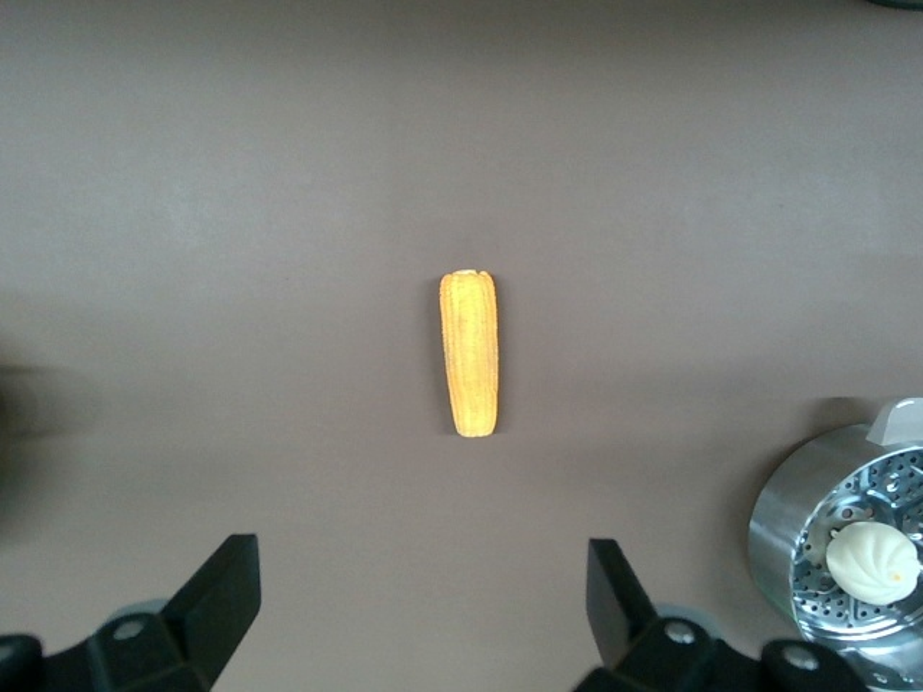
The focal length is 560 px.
Going straight from the perforated steel steamer pot near (792,522) to the corn near (472,353) covers 13.2 inches.
The estimate for the length of the corn is 6.2 inches.
Edge to edge, the corn spans 2.1 inches.
The estimated depth of the corn from the camera is 19.9 inches.
Looking through the camera, the perforated steel steamer pot is about 20.1 inches away.
